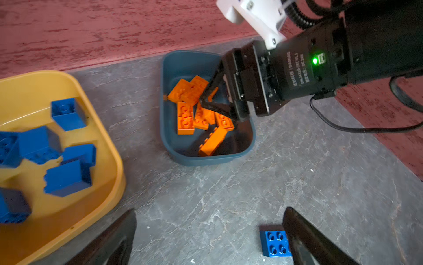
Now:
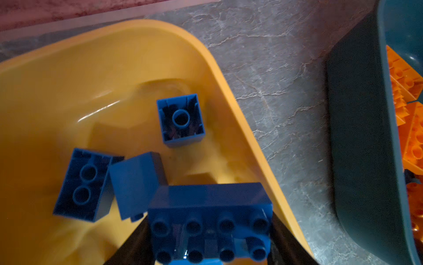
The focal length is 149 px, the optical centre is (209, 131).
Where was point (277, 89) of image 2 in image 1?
[140, 100]
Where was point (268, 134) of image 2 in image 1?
[133, 121]
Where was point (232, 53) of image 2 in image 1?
[114, 86]
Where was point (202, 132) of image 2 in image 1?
[75, 113]
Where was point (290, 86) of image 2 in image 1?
[148, 98]
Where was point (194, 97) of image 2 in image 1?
[73, 99]
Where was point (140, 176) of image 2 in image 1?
[36, 136]
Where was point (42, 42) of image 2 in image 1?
out of view
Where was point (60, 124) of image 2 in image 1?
out of view
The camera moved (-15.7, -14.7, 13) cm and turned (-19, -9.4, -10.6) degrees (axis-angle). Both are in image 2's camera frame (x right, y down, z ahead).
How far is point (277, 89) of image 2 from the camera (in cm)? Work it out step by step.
Same point in image 1: (140, 100)
Lens distortion: small
Corrected for the turn = (140, 100) rotated by (19, 9.4, 10.6) degrees = (172, 35)
Parallax in x = 172 - 277 = -105 px
Pixels from centre = 172 - 209 = -37 px
Depth = (focal length * move right - pixels from centre * move ahead) / parallax = (149 * (-15.7) - (-37) * 13) / (-105) = (-2339.3 - (-481)) / (-105) = -1858.3 / (-105) = 17.7 cm
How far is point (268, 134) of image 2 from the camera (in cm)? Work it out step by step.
Same point in image 1: (133, 121)
Lens distortion: small
Corrected for the turn = (133, 121) rotated by (19, 9.4, 10.6) degrees = (164, 58)
Parallax in x = 164 - 268 = -104 px
Pixels from centre = 164 - 209 = -45 px
Depth = (focal length * move right - pixels from centre * move ahead) / parallax = (149 * (-15.7) - (-45) * 13) / (-104) = (-2339.3 - (-585)) / (-104) = -1754.3 / (-104) = 16.9 cm
